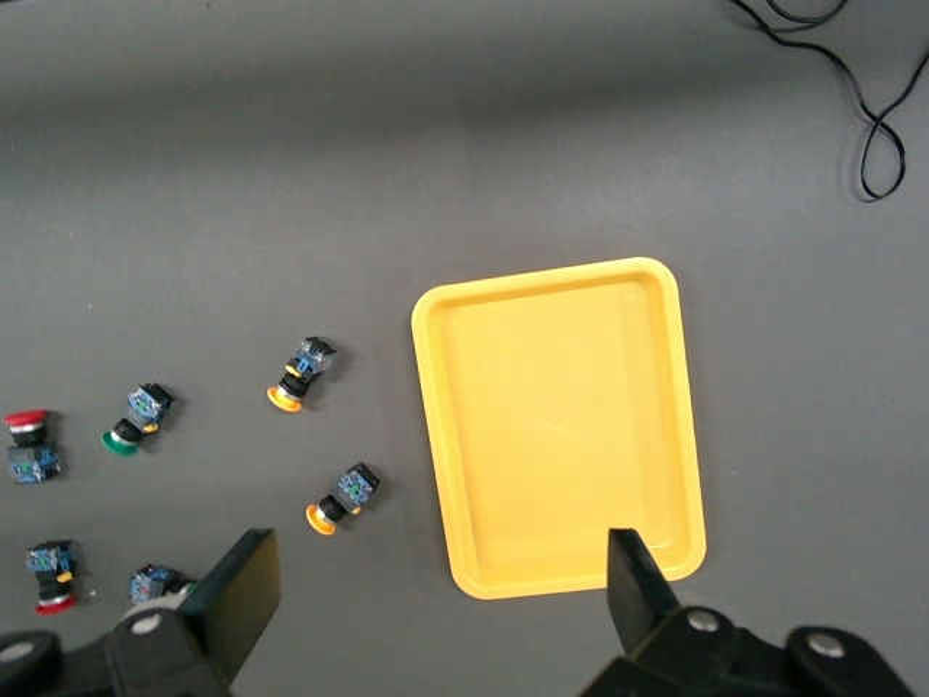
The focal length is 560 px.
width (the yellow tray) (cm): 26.6
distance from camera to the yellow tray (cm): 59.4
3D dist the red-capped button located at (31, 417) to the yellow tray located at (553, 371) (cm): 59.6
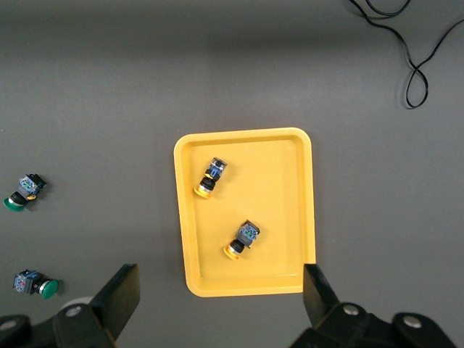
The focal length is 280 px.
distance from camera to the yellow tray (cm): 57.8
